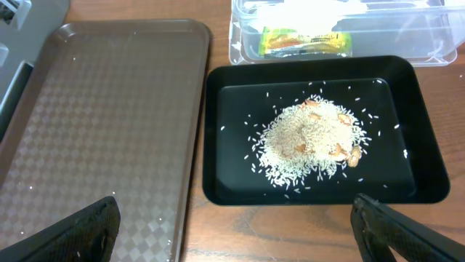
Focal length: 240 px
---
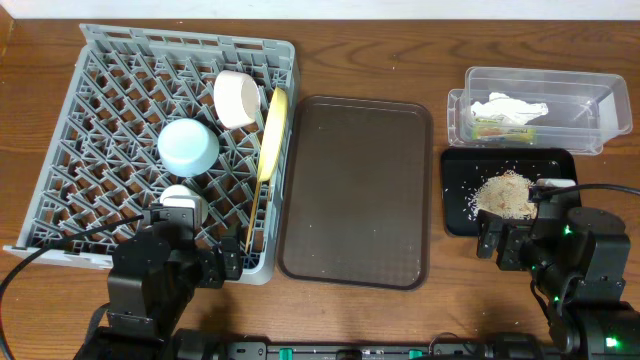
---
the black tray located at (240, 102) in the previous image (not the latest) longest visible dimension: 10.7 inches
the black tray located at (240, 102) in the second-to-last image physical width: 7.4 inches
